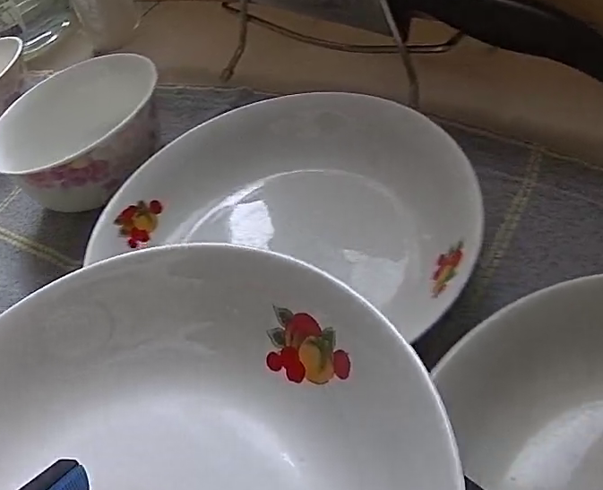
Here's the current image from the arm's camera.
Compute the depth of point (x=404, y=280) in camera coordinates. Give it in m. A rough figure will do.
0.28
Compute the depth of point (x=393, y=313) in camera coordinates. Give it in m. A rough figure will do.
0.27
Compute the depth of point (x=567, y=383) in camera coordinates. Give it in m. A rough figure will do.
0.23
